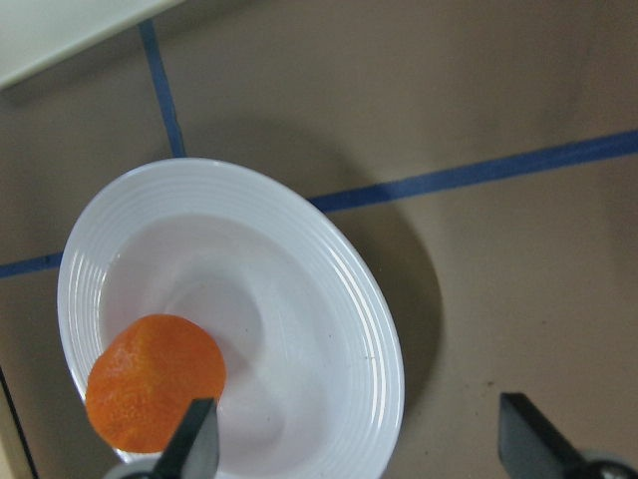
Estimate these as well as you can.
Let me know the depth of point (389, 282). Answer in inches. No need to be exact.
Point (389, 282) sits about 10 in away.
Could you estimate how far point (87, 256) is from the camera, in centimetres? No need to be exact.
It's roughly 28 cm from the lens.
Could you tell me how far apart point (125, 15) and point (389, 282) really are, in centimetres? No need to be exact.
I get 21 cm.
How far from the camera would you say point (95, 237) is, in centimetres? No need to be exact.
About 27 cm from the camera.
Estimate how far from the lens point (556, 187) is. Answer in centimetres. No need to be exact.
Depth: 21 cm.
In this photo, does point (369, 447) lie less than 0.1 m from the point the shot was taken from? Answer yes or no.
no
